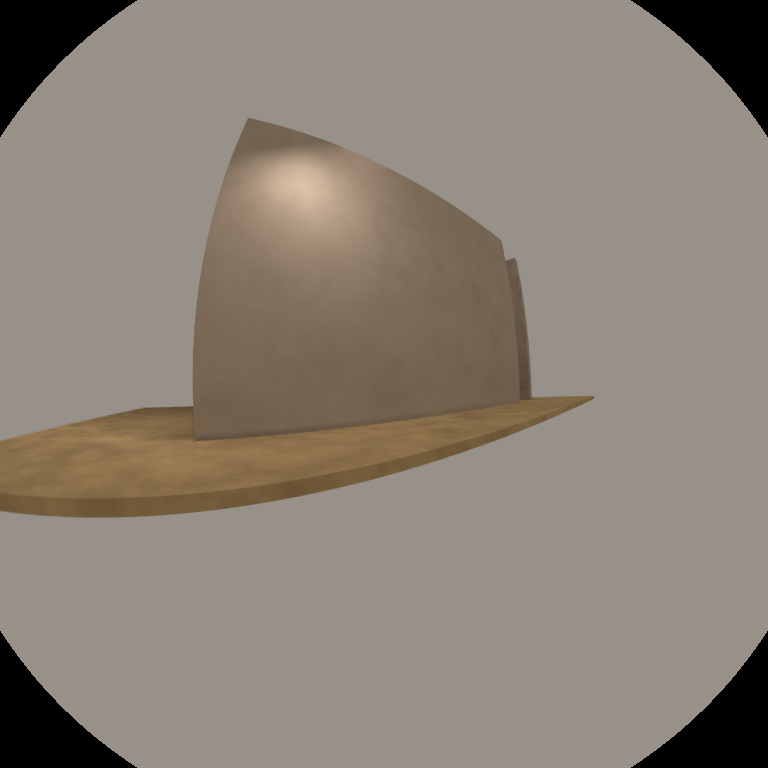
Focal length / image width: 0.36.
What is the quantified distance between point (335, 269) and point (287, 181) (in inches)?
31.11

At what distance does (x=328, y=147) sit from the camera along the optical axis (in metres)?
1.706

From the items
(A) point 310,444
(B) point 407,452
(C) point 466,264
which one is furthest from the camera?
(C) point 466,264

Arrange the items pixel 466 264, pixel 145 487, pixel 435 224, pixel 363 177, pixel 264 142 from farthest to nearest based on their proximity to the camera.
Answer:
pixel 466 264
pixel 435 224
pixel 363 177
pixel 264 142
pixel 145 487

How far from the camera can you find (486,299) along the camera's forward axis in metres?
2.975

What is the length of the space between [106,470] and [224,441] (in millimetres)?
695

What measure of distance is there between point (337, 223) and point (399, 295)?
29.45 inches

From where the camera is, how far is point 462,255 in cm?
273.3

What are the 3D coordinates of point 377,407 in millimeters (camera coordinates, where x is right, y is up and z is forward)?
(-46, -165, 1930)

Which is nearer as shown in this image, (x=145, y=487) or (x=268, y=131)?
(x=145, y=487)

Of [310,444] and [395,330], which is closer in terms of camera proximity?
[310,444]

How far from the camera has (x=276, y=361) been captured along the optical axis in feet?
4.905

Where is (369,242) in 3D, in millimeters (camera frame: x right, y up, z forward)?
(-113, 1099, 1943)

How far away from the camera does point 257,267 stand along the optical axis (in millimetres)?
1418

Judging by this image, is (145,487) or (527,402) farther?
(527,402)

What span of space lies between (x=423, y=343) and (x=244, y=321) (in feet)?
4.629

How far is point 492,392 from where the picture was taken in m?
2.932

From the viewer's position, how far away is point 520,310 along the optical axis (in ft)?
12.554

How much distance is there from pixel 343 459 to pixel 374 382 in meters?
1.038

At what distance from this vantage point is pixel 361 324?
187.3 cm

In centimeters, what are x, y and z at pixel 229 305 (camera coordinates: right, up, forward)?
(-85.9, 43.6, 132.1)

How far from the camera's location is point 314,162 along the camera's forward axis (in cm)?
163.3

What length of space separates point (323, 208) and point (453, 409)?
2.014m
